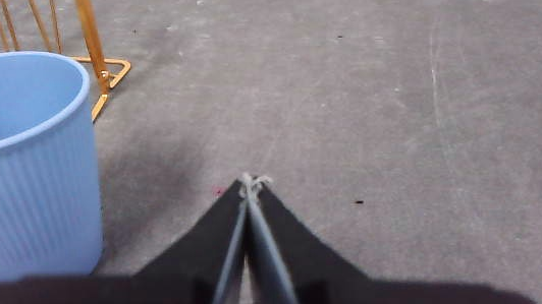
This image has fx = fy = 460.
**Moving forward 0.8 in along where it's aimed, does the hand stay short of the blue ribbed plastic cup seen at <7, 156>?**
yes

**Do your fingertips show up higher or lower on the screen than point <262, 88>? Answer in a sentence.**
In the picture, the fingertips appear lower than point <262, 88>.

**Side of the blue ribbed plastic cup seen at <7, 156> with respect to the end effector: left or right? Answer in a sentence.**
With respect to the fingers, the blue ribbed plastic cup seen at <7, 156> is located on the left.

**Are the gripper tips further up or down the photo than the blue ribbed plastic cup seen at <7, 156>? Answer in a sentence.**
The gripper tips are further down in the photo.

